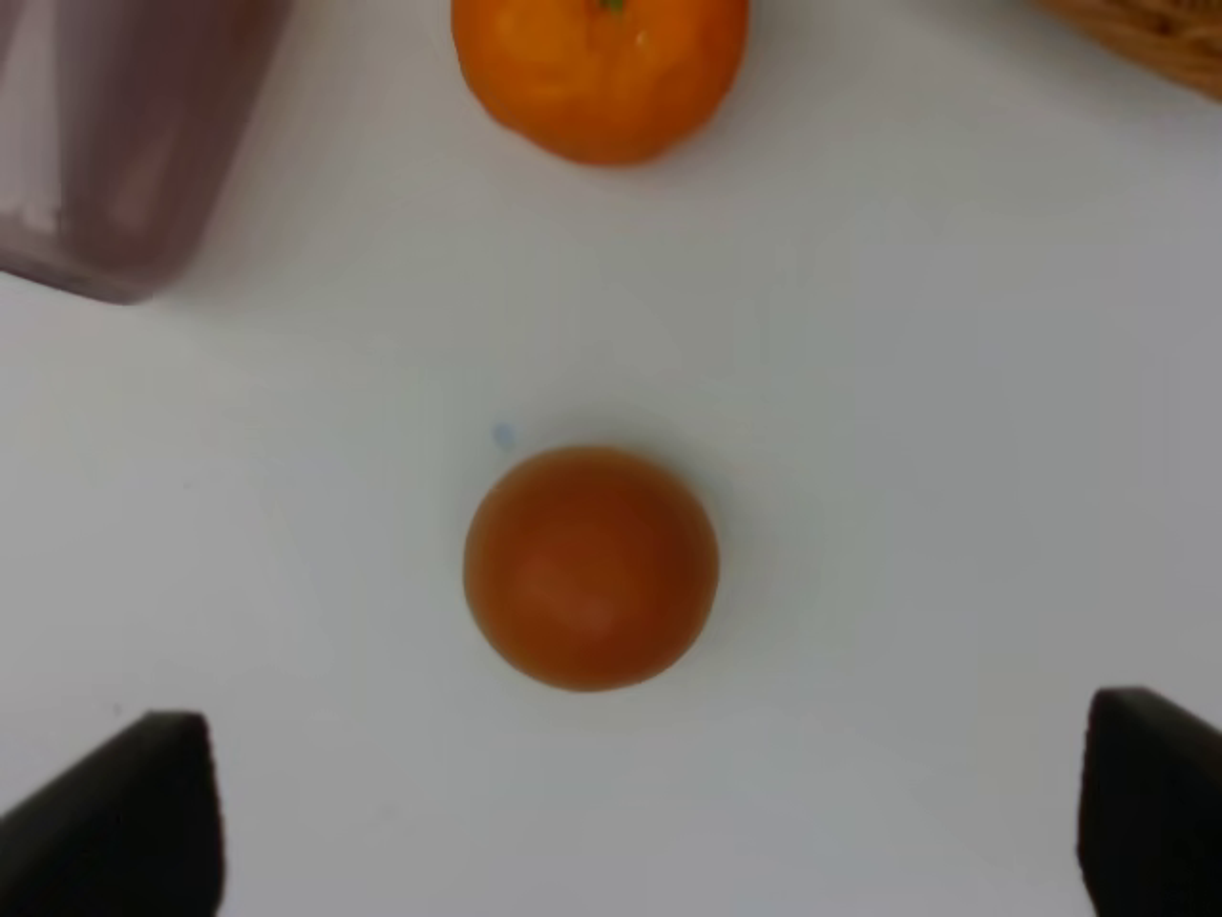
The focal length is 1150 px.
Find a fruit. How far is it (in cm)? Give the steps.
Location: (589, 566)
Edge pixels: (464, 569), (716, 569)
Apparent size = 716 - 464 = 252 px
Actual size: about 6.5 cm
Distance = focal length * actual size / apparent size = 1150 * 6.5 / 252 = 29.7 cm
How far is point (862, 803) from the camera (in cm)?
33.5
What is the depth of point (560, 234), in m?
0.320
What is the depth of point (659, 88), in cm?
27.4
